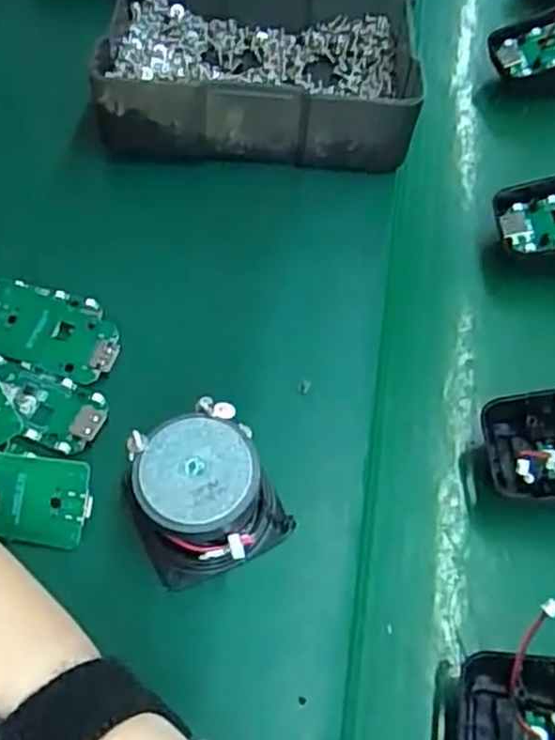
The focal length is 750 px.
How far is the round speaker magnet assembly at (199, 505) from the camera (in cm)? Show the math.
Edge pixels: (164, 422), (235, 567)
Physical span ≈ 5.9 cm
Span in pixels = √((235 − 164)² + (567 − 422)²) = 161 px
Depth = focal length × physical span / span in pixels = 750 × 5.9 / 161 = 27.5 cm
